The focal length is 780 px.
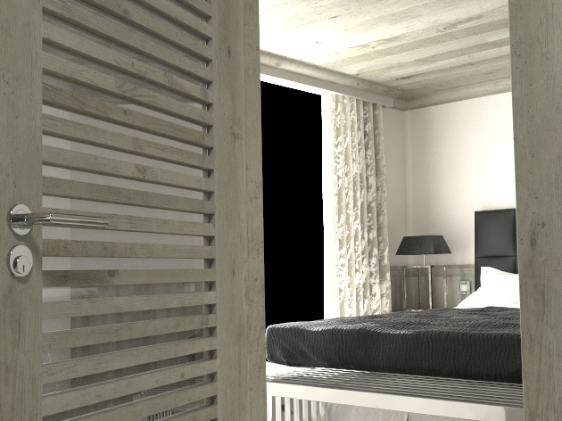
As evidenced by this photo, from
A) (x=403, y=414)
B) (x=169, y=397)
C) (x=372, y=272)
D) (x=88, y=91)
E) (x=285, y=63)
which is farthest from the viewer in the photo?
(x=372, y=272)

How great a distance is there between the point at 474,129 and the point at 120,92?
5704mm

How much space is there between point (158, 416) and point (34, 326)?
54 centimetres

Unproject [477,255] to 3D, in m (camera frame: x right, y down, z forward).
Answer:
(1.78, 0.41, 6.95)

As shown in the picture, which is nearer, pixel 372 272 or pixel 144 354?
pixel 144 354

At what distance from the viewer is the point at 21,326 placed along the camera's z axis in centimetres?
159

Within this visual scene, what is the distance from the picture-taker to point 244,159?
2510 mm

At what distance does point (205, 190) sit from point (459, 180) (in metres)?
5.33

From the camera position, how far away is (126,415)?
1876mm

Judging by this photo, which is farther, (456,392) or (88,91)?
(456,392)

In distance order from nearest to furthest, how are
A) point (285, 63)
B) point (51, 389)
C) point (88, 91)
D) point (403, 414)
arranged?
point (51, 389), point (88, 91), point (403, 414), point (285, 63)

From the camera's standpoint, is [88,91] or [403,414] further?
[403,414]

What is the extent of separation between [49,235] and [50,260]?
0.17 ft

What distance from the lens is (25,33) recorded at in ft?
5.38

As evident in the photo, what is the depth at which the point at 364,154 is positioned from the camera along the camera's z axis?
7031 mm

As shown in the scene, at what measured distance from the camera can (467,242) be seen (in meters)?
7.17

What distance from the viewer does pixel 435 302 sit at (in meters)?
7.38

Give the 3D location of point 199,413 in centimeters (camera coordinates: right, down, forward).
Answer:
(-22, 56, 218)

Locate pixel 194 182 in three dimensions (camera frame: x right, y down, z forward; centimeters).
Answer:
(-24, -8, 222)

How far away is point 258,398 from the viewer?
8.22 ft

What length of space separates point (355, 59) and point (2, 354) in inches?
198

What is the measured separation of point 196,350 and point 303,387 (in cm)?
168

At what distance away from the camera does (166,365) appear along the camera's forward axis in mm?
2078
